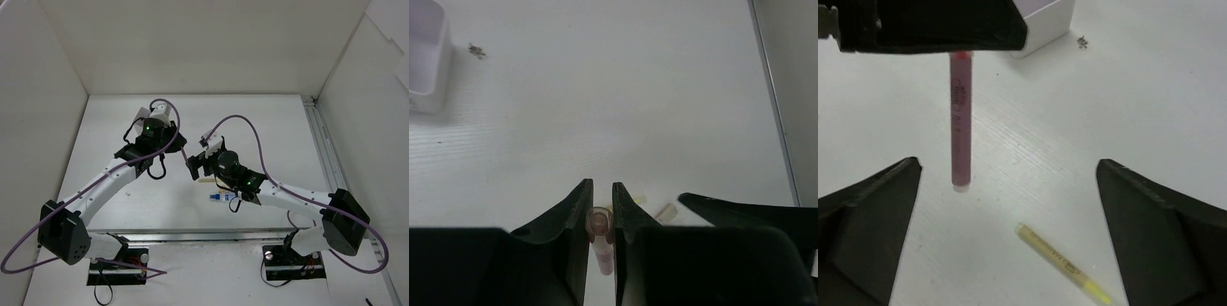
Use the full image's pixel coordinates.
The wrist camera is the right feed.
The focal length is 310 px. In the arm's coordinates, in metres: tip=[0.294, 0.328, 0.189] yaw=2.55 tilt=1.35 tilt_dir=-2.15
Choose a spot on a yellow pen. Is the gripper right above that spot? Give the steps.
Yellow pen: pixel (1064, 265)
Where the gripper would land: (1015, 228)
Gap right in the image ≈ 0.046 m
Gap up in the image ≈ -0.033 m
Image right, in the arm's axes = (cos(yaw), sin(yaw)) = (cos(2.55), sin(2.55)) = (-0.830, 0.558)
Image up, in the arm's axes = (-sin(yaw), cos(yaw)) = (-0.558, -0.830)
Move = gap right × image right + gap up × image up = 0.046 × (-0.830, 0.558) + (-0.033) × (-0.558, -0.830) = (-0.020, 0.053) m
New position = tip + move = (0.294, 0.328) + (-0.020, 0.053) = (0.274, 0.381) m
Length of the move = √((-0.020)² + 0.053²) = 0.057 m
Lined up (within 0.02 m)? 0.057 ≥ 0.02, so no
